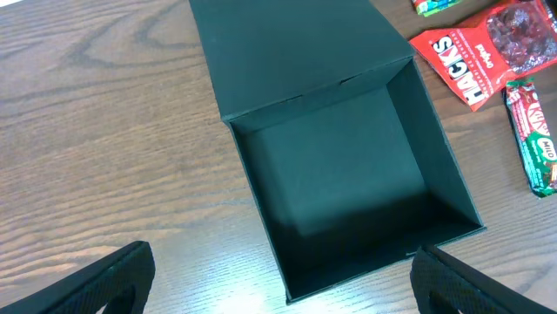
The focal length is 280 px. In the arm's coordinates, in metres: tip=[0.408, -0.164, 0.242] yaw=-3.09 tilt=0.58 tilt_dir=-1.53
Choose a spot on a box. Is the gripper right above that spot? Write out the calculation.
Box: at (329, 116)
Where the gripper would land: (278, 209)
Gap right in the picture ≈ 0.063 m
Gap up in the picture ≈ 0.114 m
Picture right, in the arm's axes = (cos(yaw), sin(yaw)) = (cos(-3.09), sin(-3.09)) = (-0.999, -0.052)
Picture up, in the arm's axes = (-sin(yaw), cos(yaw)) = (0.052, -0.999)
Move = gap right × picture right + gap up × picture up = 0.063 × (-0.999, -0.052) + 0.114 × (0.052, -0.999) = (-0.057, -0.117) m
New position = tip + move = (0.408, -0.164) + (-0.057, -0.117) = (0.351, -0.281) m
Length of the move = √((-0.057)² + (-0.117)²) = 0.130 m
Lined up (within 0.02 m)? 0.130 ≥ 0.02, so no
